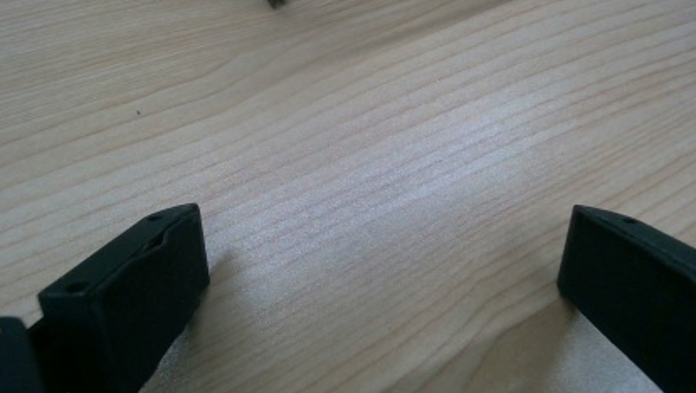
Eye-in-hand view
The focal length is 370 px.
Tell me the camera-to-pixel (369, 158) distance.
Approx. 0.115 metres.
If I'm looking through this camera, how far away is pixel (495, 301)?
Approx. 0.096 metres.
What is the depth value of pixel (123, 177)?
Approx. 0.111 metres.
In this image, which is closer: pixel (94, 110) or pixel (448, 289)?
Pixel (448, 289).
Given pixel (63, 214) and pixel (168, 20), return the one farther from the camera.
Pixel (168, 20).
